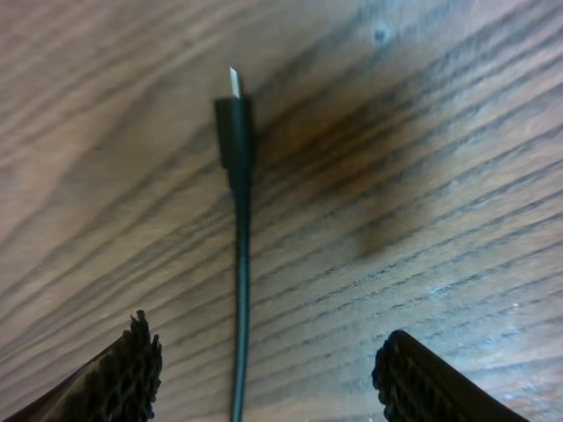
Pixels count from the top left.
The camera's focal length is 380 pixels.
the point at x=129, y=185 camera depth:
124 mm.
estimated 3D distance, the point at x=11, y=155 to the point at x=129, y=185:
44 mm.
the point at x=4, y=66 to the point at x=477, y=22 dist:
139 mm.
